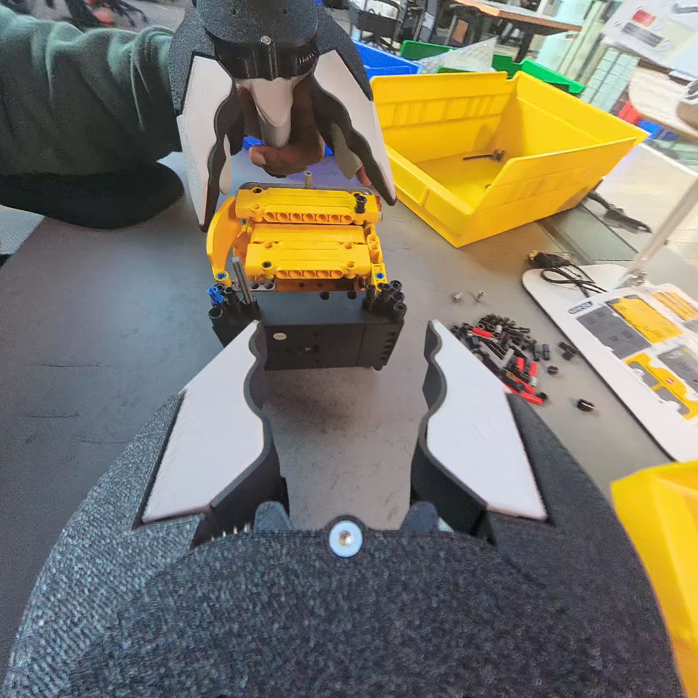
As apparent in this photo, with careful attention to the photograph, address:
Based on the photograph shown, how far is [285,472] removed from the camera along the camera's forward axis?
17.7cm

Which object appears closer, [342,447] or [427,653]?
[427,653]

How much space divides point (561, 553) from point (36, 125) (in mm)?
408

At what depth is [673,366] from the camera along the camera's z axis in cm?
25.1

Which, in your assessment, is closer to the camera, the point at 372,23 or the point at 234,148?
the point at 234,148

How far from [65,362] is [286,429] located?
0.530 ft

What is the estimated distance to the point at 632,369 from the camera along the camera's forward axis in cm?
25.3

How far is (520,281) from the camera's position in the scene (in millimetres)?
322

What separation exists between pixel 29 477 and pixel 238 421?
0.174 metres

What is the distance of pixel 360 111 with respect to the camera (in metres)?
0.187

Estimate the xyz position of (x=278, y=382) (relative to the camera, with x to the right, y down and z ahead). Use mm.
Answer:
(-51, 24, 214)

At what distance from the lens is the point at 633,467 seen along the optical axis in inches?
8.05

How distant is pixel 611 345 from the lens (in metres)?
0.266

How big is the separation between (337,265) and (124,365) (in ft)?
0.558

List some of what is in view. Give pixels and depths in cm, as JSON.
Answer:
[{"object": "grey axle", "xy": [241, 279], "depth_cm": 13.6}, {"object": "white picture sheet", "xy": [642, 340], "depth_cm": 26.6}, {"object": "model", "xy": [297, 213], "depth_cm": 17.5}, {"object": "nearly bare yellow bin", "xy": [490, 211], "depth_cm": 30.9}]

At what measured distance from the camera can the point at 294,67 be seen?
19.2 cm

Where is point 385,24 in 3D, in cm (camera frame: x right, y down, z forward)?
(21.0, -189.0, 170.4)

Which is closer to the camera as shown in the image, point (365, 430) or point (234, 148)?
point (365, 430)
